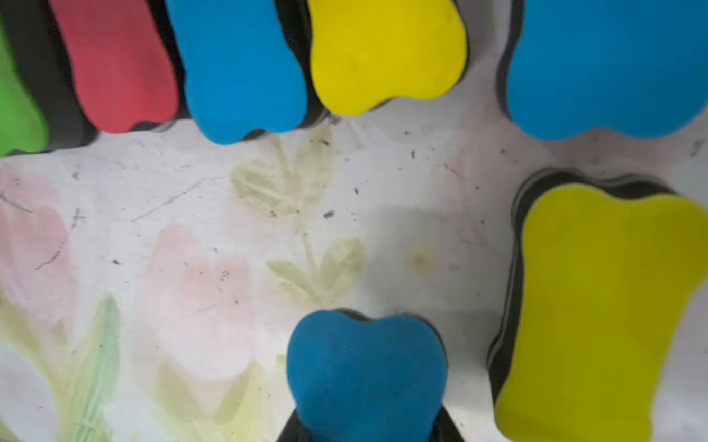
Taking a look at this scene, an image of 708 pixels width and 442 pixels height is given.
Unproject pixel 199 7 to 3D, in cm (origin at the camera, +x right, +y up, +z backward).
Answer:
(-3.9, 5.1, -9.2)

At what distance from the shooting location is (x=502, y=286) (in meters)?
0.106

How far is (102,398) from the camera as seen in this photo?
0.183m

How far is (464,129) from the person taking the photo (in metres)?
0.099

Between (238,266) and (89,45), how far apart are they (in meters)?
0.078

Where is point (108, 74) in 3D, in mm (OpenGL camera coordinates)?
(-72, 40, -106)

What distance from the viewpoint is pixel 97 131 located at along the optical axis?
0.137 m

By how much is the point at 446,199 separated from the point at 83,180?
0.143 m

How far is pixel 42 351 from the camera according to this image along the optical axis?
0.614ft

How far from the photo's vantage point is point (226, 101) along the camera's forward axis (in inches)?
3.83

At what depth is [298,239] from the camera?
0.124m

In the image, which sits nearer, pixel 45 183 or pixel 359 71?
pixel 359 71

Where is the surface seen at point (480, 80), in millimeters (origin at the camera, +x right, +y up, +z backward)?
(34, 35, -94)

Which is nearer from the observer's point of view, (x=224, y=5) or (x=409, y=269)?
(x=224, y=5)

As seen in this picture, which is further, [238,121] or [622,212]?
[238,121]

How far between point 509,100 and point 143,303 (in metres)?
0.159

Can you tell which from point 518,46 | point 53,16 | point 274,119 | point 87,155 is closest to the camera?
point 518,46

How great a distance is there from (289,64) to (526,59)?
5.5cm

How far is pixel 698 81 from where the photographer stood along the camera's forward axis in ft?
0.221

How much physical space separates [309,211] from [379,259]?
2.8 centimetres

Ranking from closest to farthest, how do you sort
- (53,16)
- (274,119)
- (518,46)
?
(518,46)
(274,119)
(53,16)

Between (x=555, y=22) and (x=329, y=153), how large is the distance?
0.066m

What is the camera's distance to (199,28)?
9.4cm
